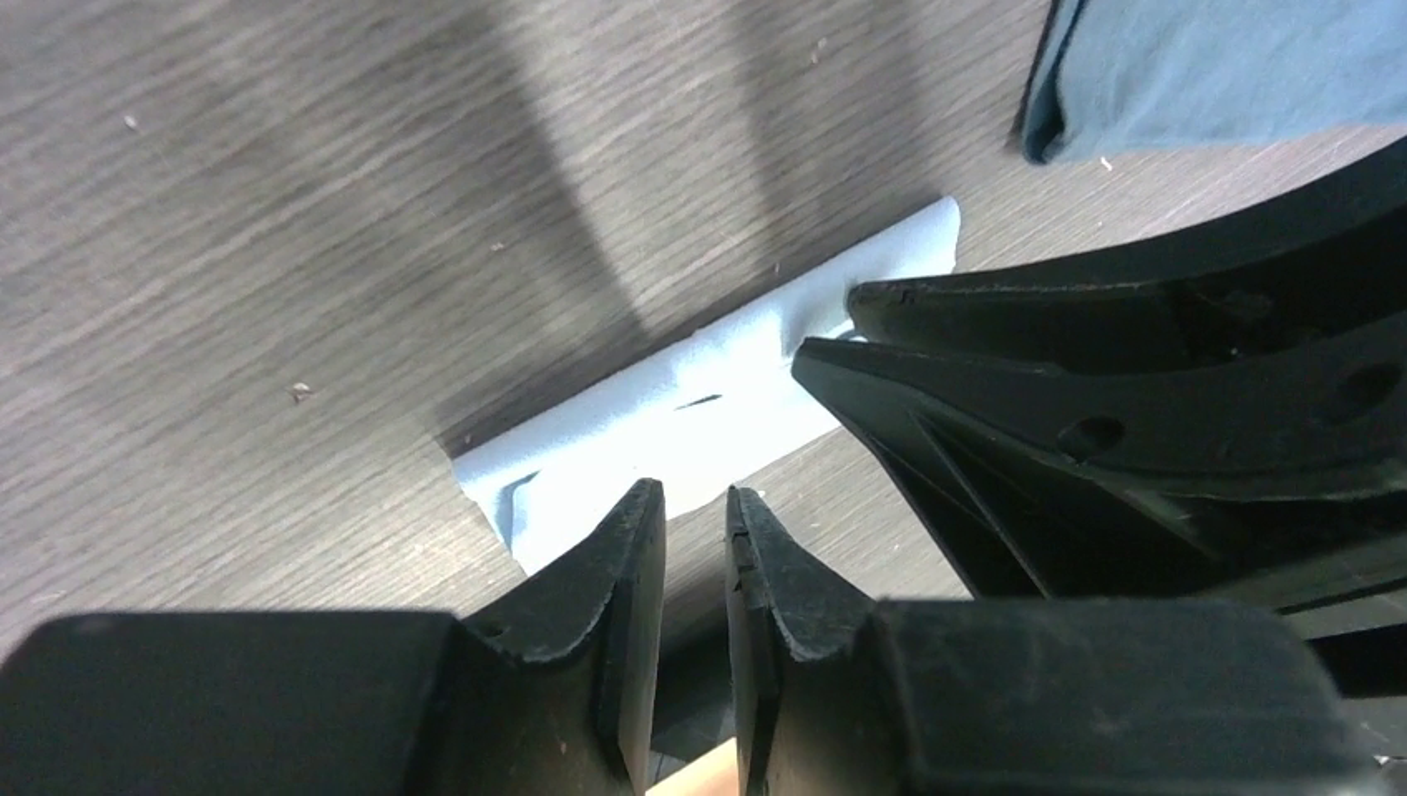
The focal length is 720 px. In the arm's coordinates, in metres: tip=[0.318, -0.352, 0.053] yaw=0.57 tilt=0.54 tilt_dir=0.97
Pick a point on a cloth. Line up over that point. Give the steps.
Cloth: pixel (705, 410)
Spot straight below the gripper: (636, 415)
Error right in the picture ~ 0.018 m
Error up in the picture ~ -0.007 m
Picture right, in the arm's axes = (cos(yaw), sin(yaw)) = (cos(0.57), sin(0.57)) = (0.842, 0.540)
Picture up, in the arm's axes = (-sin(yaw), cos(yaw)) = (-0.540, 0.842)
Move = error right * picture right + error up * picture up = 0.018 * (0.842, 0.540) + (-0.007) * (-0.540, 0.842) = (0.019, 0.004) m
Target = tip + move = (0.318, -0.352) + (0.019, 0.004) = (0.337, -0.348) m
Distance to move = sqrt(0.019**2 + 0.004**2) = 0.019 m
Lined up already (within 0.02 m)? 0.019 < 0.02, so yes
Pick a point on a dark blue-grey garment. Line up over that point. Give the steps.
Dark blue-grey garment: pixel (1165, 73)
Spot straight below the gripper: (636, 415)
Error right in the picture ~ 0.151 m
Error up in the picture ~ 0.060 m
Picture right, in the arm's axes = (cos(yaw), sin(yaw)) = (cos(0.57), sin(0.57)) = (0.842, 0.540)
Picture up, in the arm's axes = (-sin(yaw), cos(yaw)) = (-0.540, 0.842)
Move = error right * picture right + error up * picture up = 0.151 * (0.842, 0.540) + 0.060 * (-0.540, 0.842) = (0.095, 0.132) m
Target = tip + move = (0.318, -0.352) + (0.095, 0.132) = (0.413, -0.220) m
Distance to move = sqrt(0.095**2 + 0.132**2) = 0.163 m
Lined up already (within 0.02 m)? 0.163 >= 0.02, so no
